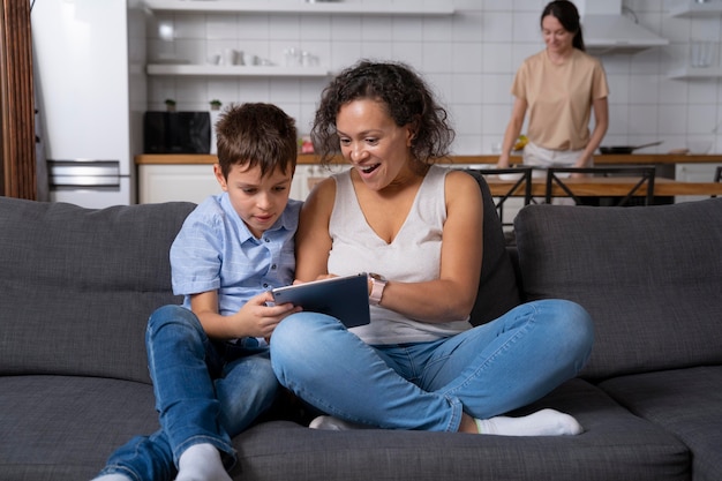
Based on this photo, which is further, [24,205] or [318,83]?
[318,83]

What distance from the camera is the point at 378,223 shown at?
1.99m

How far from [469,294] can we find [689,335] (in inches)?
24.5

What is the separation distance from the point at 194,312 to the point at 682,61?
15.7 feet

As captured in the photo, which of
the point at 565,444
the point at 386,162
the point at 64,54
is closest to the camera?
the point at 565,444

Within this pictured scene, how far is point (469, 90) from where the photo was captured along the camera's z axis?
566 centimetres

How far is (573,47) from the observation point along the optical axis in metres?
4.46

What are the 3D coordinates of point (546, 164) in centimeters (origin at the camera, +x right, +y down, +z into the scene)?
(99, -41, 464)

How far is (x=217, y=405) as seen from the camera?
1569 mm

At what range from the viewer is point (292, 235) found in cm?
197

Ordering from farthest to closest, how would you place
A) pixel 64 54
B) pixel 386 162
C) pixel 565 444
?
pixel 64 54 > pixel 386 162 > pixel 565 444

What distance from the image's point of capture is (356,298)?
169 cm

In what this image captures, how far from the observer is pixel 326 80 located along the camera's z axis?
5555 millimetres

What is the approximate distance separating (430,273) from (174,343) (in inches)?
23.2

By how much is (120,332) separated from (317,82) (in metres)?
3.77

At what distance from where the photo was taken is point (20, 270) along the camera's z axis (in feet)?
6.82

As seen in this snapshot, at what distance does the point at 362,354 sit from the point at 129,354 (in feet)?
2.10

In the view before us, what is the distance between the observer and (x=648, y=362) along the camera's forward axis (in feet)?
6.84

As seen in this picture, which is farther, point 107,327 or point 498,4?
point 498,4

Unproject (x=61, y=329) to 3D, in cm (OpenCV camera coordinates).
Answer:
(-70, 21, 202)

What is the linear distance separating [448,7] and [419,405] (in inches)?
164

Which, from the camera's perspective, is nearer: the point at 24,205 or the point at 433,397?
the point at 433,397

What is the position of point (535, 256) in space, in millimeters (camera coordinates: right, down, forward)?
(446, 41, 2213)
